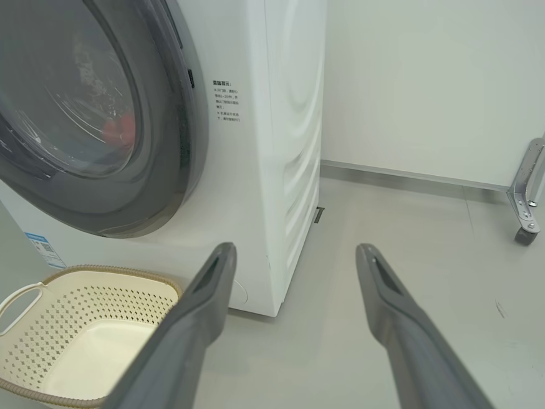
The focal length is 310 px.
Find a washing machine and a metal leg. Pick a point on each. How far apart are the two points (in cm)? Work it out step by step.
Washing machine: at (163, 116), depth ~ 34.1 cm
Metal leg: at (517, 192), depth ~ 84.6 cm
Offset across the image ~ 79.7 cm
Depth offset = 84.6 - 34.1 = 50.5 cm
Distance = sqrt(offset across the image**2 + depth offset**2) = sqrt(79.7**2 + 50.5**2) = 94.4 cm
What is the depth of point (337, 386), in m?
0.514
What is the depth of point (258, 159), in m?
0.382
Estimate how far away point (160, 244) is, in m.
0.538
